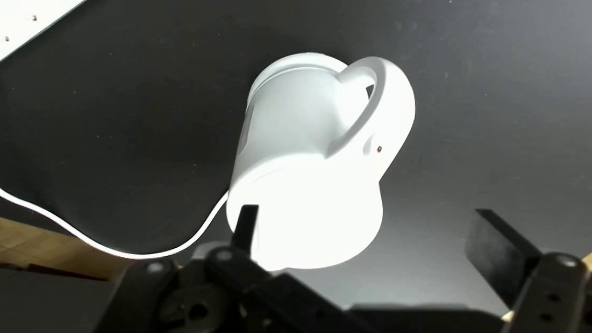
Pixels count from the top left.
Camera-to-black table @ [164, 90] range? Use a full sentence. The camera sees the black table @ [164, 90] at a depth of 17.5 inches.
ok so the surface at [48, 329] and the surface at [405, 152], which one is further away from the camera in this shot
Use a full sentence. Out of the surface at [48, 329] and the surface at [405, 152], the one further from the camera is the surface at [48, 329].
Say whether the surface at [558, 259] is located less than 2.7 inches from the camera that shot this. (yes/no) no
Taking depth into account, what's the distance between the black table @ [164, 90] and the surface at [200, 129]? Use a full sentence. Between the black table @ [164, 90] and the surface at [200, 129], the distance is 2.4 inches.
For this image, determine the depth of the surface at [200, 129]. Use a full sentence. The distance between the lens and the surface at [200, 129] is 18.7 inches.
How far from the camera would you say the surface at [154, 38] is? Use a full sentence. The scene depth at the surface at [154, 38] is 16.1 inches.
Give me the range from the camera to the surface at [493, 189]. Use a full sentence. Judging by eye, the surface at [493, 189] is 20.3 inches from the camera.
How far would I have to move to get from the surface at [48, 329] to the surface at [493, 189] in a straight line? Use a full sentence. The segment joining the surface at [48, 329] and the surface at [493, 189] has a length of 58.1 inches.
